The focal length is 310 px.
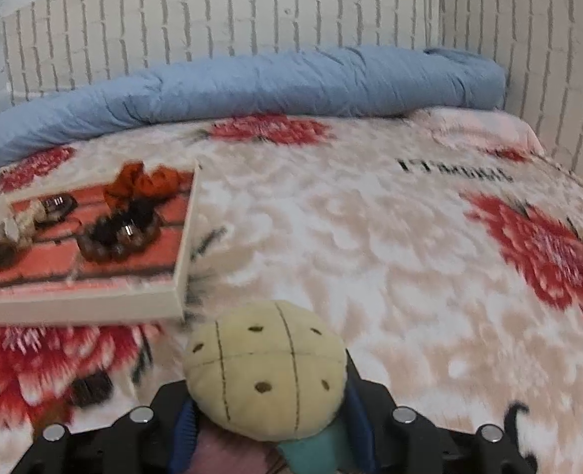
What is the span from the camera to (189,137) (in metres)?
0.59

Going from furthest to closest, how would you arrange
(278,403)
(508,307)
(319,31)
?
1. (319,31)
2. (508,307)
3. (278,403)

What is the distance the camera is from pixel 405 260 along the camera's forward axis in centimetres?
26.7

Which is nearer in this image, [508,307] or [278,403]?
[278,403]

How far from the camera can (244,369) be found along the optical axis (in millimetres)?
80

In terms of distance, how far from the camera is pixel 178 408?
7.4 centimetres

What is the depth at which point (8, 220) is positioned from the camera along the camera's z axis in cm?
24.2

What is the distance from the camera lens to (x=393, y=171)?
449 millimetres

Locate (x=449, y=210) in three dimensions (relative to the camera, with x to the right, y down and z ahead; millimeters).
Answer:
(203, -39, 362)

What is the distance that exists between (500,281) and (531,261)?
0.09 metres

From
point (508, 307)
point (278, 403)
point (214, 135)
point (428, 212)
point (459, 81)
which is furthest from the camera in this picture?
point (459, 81)

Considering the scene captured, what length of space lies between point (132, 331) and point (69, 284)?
9.3 cm

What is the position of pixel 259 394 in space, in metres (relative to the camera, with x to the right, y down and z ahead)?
(-0.008, 0.042, 0.076)

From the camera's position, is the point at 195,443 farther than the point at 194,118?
No

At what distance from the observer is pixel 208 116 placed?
0.71 meters

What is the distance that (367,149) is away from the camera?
1.765ft

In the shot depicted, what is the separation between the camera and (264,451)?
0.08 meters

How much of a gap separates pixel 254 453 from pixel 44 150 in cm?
92.0

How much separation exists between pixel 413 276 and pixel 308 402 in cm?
19.9

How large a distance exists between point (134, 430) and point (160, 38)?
1.24 m

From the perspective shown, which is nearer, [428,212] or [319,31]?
[428,212]

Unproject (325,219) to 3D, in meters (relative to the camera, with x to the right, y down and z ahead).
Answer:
(0.035, -0.018, 0.319)

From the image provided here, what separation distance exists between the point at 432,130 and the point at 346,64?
0.929ft
